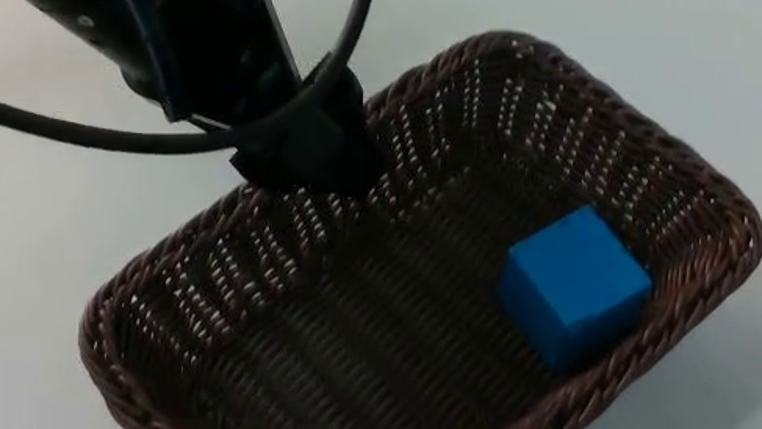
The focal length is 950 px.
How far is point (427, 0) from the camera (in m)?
0.63
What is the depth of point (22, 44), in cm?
60.1
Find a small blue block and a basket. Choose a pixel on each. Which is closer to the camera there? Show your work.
Small blue block: pixel (571, 288), depth ≈ 44.3 cm
Basket: pixel (290, 312), depth ≈ 49.5 cm
Depths: 44.3 < 49.5
Answer: small blue block
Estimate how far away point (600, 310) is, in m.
0.44
